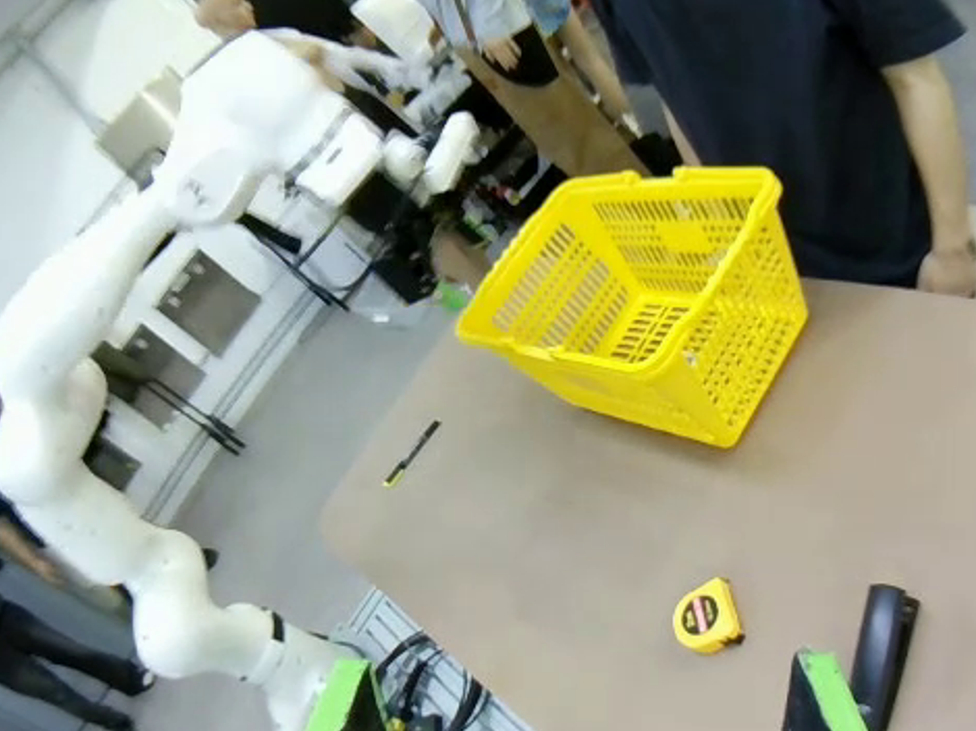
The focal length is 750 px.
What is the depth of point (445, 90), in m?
3.24
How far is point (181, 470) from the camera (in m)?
4.22
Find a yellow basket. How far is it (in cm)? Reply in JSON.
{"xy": [646, 298], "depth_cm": 99.7}
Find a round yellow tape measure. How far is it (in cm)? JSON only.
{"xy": [707, 621], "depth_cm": 66.3}
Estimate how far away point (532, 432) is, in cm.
100.8
